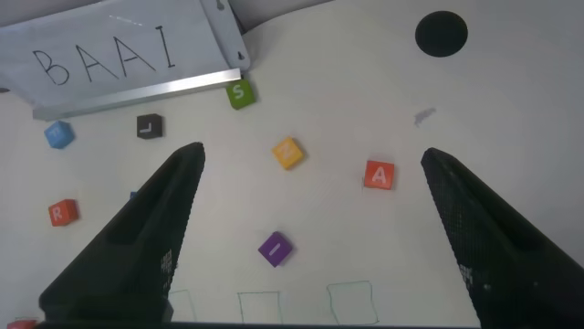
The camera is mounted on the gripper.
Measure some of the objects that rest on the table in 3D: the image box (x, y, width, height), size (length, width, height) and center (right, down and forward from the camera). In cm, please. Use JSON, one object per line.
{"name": "green letter cube", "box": [226, 80, 30, 30], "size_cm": [3.3, 3.1, 1.8], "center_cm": [-6.5, -9.0, 38.7]}
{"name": "black letter cube", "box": [137, 114, 25, 25], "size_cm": [3.0, 3.0, 1.8], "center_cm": [-19.3, -5.0, 40.6]}
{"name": "red letter cube", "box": [48, 199, 30, 28], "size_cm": [3.4, 3.2, 1.7], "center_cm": [-32.3, 7.0, 41.5]}

